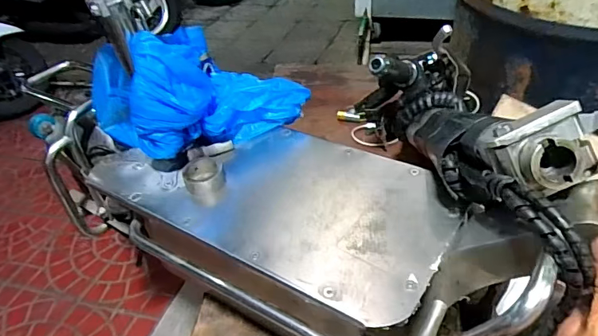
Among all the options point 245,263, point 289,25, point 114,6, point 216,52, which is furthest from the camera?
point 289,25

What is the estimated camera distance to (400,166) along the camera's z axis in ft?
1.80

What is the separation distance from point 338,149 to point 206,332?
295mm

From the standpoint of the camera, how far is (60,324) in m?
1.08

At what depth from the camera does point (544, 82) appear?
2.991 feet

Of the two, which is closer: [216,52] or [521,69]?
[521,69]

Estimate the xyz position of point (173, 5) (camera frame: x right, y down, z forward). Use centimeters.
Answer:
(-61.5, -79.8, 221.5)

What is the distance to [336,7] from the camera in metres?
2.39

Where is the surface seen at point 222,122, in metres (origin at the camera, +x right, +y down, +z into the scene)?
(-0.098, -0.059, 0.584)

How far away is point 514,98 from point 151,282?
955 mm

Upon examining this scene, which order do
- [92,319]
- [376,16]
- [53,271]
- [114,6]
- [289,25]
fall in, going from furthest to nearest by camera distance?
1. [289,25]
2. [376,16]
3. [53,271]
4. [92,319]
5. [114,6]

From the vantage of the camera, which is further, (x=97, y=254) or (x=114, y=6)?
(x=97, y=254)

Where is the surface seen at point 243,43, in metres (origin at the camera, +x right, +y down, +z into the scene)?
(-0.262, -0.591, 2.142)

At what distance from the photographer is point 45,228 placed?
1406mm

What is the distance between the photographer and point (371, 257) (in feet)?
1.47

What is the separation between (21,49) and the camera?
2.06 m

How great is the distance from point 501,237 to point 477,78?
71.5 cm

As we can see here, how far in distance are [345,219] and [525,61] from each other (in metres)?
0.65

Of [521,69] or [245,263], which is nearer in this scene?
[245,263]

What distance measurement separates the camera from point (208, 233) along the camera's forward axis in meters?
0.60

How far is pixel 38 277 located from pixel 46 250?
0.09m

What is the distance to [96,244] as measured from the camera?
1249mm

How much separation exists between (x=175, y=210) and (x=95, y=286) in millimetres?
751
